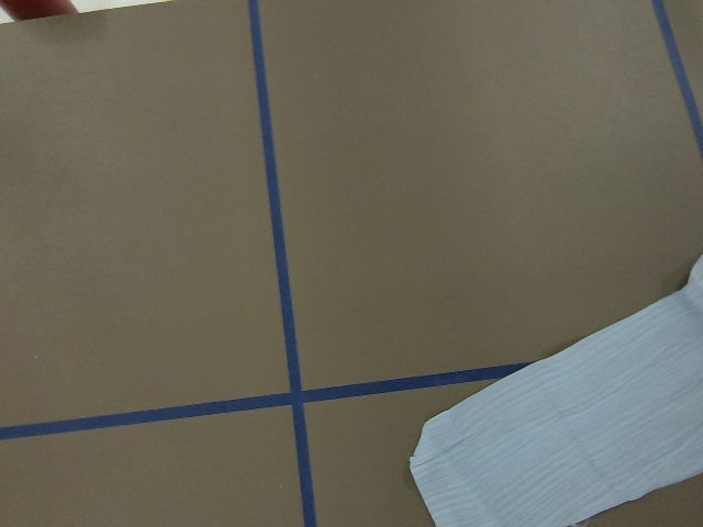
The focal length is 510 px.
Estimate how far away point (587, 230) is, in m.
0.45
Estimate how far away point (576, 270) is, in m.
0.44
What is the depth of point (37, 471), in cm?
41.2
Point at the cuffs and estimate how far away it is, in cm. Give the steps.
Position in the image: (559, 451)
Edge pixels: (549, 358), (634, 499)
Span in the image = √((634 − 549)² + (499 − 358)²) = 165 px
Real span ≈ 12.5 cm
Distance = focal length × real span / span in the image = 510 × 12.5 / 165 = 38.6 cm
